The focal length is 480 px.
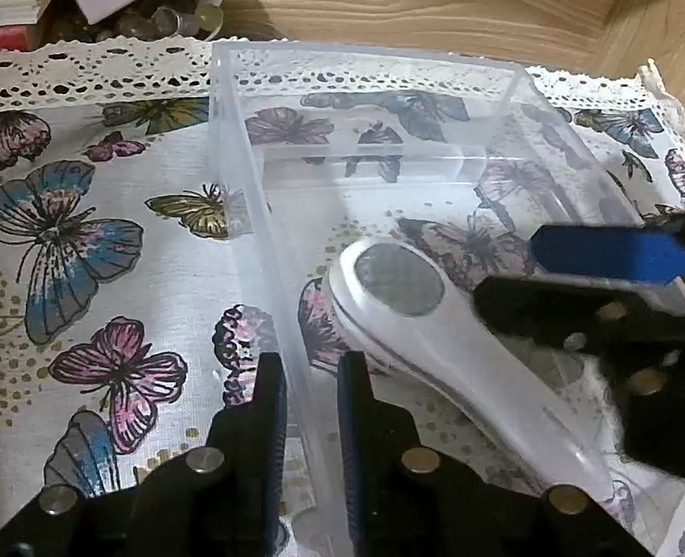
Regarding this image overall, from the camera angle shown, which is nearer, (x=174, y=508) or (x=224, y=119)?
(x=174, y=508)

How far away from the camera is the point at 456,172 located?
277 mm

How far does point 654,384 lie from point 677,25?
1.476 feet

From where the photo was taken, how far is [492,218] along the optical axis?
0.26 metres

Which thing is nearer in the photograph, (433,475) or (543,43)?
(433,475)

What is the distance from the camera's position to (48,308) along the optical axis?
0.557 feet

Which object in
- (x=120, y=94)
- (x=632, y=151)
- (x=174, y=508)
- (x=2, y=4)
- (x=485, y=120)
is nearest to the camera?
(x=174, y=508)

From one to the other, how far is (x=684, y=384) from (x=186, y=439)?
0.482 ft

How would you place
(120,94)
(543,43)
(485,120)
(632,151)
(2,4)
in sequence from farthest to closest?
(543,43) → (632,151) → (485,120) → (120,94) → (2,4)

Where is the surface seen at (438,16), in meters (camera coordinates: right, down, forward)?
(0.087, -0.227, 0.372)

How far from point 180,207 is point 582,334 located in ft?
0.59

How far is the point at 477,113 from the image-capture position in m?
0.25

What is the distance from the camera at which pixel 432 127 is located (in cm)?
26.4

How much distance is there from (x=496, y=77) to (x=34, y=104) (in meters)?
0.24

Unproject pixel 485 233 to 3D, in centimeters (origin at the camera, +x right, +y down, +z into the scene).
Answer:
(7.8, -2.4, 25.5)

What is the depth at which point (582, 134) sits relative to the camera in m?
0.35

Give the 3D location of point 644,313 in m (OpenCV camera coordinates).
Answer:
(0.073, 0.010, 0.100)

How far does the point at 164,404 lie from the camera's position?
0.522 ft

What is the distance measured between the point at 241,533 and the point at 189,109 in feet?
0.77

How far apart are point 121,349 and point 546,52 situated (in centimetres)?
48.0

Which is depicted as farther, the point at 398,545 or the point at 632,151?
the point at 632,151

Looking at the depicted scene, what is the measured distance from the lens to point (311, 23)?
0.34 meters

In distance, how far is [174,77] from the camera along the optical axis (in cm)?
23.2
